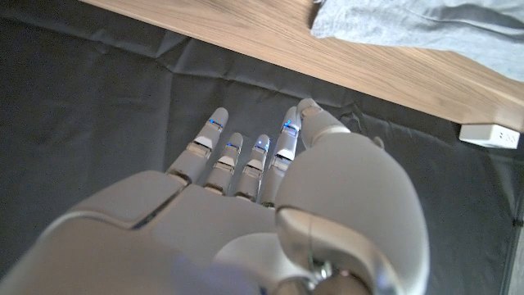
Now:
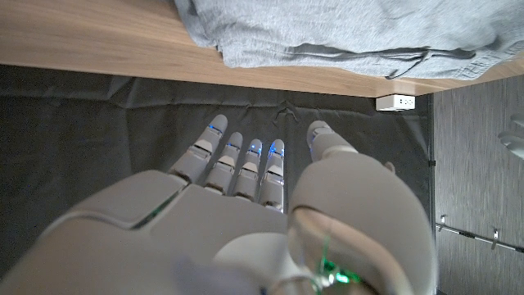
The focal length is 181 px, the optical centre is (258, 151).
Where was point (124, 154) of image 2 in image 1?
[161, 124]
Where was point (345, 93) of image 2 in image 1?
[428, 109]
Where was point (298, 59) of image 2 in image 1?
[445, 30]
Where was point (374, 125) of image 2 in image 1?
[453, 158]
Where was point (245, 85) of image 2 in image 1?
[311, 73]
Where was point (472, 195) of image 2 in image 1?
out of view
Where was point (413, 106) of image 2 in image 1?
[514, 146]
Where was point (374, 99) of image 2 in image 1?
[459, 125]
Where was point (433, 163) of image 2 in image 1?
[520, 223]
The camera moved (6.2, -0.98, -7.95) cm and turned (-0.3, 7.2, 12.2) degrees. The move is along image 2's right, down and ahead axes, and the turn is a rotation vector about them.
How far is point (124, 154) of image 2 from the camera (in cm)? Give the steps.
In image 1: (161, 124)
Lens distortion: small
With the camera's turn undone = (161, 124) rotated by (0.3, -7.2, -12.2) degrees = (125, 146)
Shift in y = 146 - 154 = -8 px, too small to triangulate
Depth ≈ 37.3 cm
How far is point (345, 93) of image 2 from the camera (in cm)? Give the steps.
In image 1: (428, 109)
Lens distortion: small
With the camera's turn undone = (428, 109) rotated by (0.3, -7.2, -12.2) degrees = (379, 83)
Shift in x = 379 - 345 = 34 px
Pixels from centre = 379 - 258 = 121 px
Depth = (focal length × move right - pixels from centre × move ahead) / shift = (181 × 6.2 - 121 × (-7.95)) / 34 = (1122.2 - (-961.95)) / 34 = 2084.15 / 34 = 61.3 cm
